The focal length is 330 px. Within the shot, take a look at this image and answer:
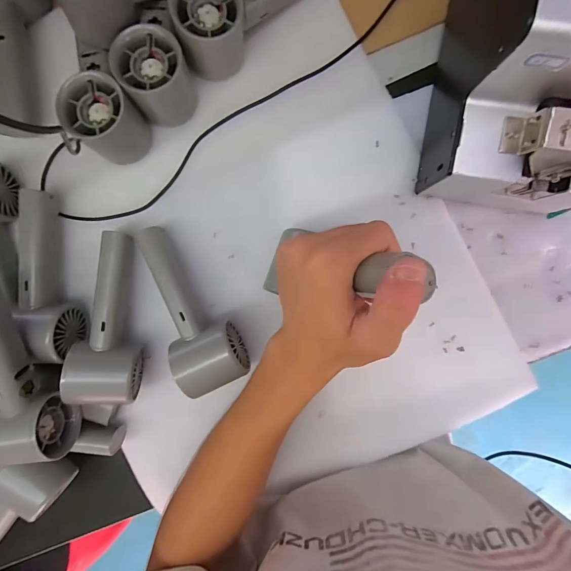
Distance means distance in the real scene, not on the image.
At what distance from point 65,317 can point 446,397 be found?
371 millimetres

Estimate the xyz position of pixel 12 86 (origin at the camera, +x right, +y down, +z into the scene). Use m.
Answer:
(-0.249, -0.181, 0.303)

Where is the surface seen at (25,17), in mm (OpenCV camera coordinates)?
(-240, -247, 305)

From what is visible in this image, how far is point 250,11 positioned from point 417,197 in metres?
0.215

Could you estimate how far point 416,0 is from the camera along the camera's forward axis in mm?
305

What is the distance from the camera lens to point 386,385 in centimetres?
33.3

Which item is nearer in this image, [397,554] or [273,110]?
[397,554]

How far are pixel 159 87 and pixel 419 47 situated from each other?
241 mm

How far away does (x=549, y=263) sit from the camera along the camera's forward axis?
1.049 feet

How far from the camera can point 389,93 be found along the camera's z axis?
306mm

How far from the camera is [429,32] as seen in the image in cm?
31.0

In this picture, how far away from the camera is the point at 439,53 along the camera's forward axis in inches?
12.06

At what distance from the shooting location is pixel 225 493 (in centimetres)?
26.9

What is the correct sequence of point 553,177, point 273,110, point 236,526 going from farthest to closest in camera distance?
point 273,110 → point 236,526 → point 553,177

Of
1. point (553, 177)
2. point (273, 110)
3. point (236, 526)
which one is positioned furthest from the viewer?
point (273, 110)

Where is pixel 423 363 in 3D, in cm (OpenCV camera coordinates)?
(13.7, 7.7, 32.8)

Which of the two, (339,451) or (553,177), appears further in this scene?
(339,451)

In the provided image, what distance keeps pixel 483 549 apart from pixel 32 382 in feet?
1.296

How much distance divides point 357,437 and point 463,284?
0.601 ft

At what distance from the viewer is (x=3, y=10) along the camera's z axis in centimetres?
28.3

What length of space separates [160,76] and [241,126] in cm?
7.7

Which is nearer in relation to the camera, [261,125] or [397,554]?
[397,554]

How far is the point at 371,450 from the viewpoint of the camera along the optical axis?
1.091 feet
